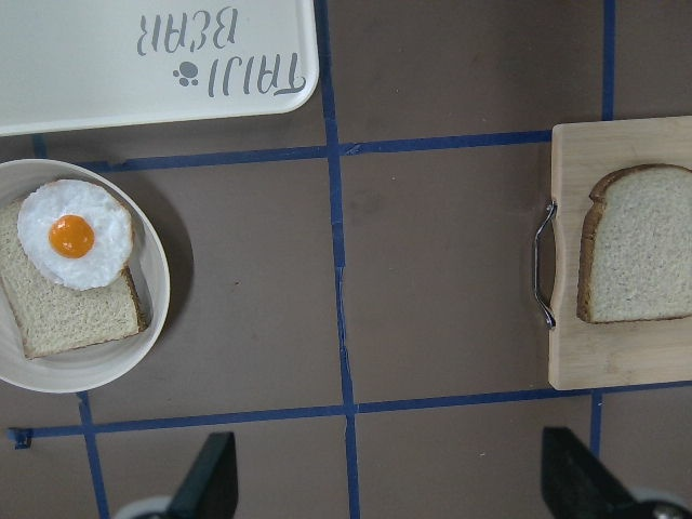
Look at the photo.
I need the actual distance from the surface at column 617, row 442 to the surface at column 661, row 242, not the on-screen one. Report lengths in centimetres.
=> About 20.3 cm, straight-line.
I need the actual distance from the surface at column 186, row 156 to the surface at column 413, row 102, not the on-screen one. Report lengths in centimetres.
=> About 19.6 cm, straight-line.
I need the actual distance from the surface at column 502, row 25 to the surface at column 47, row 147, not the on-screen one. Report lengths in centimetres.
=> About 39.0 cm, straight-line.
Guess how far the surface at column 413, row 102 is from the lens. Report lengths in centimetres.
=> The surface at column 413, row 102 sits about 42.1 cm away.
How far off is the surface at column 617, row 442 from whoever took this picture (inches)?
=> Approximately 19.2 in.
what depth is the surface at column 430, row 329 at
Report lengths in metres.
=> Maybe 0.460 m.
